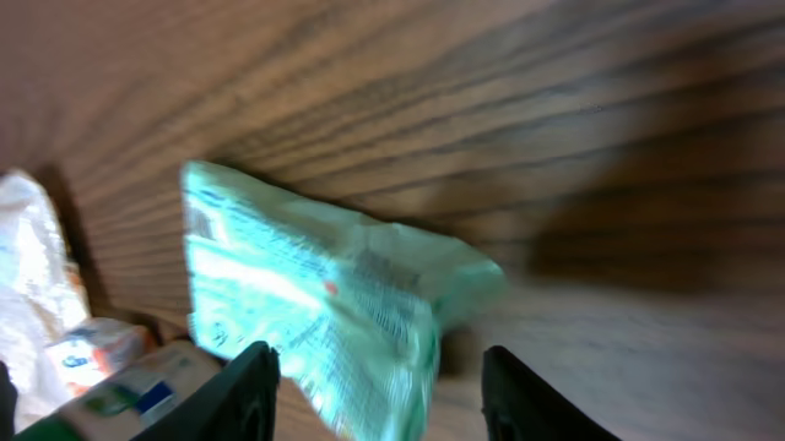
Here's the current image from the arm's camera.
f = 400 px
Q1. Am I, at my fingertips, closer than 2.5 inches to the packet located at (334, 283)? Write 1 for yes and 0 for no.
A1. 1

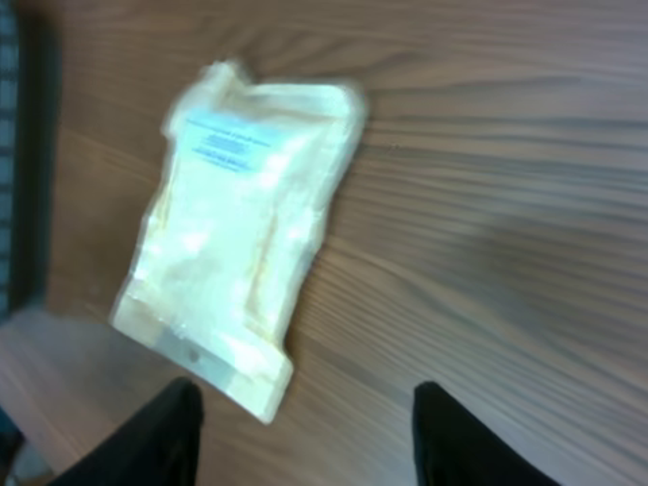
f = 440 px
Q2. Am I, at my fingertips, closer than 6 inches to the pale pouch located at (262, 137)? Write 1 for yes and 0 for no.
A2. 0

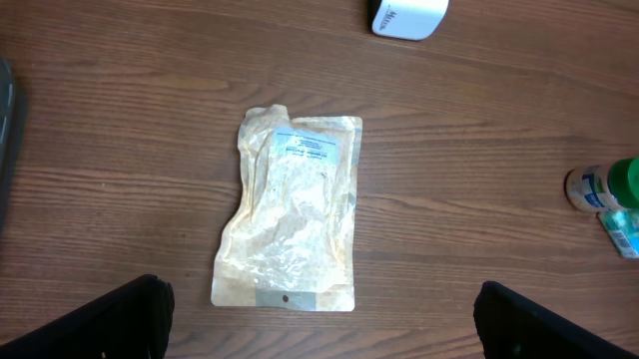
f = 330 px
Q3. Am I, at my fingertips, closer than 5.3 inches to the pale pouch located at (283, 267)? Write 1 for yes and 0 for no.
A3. 0

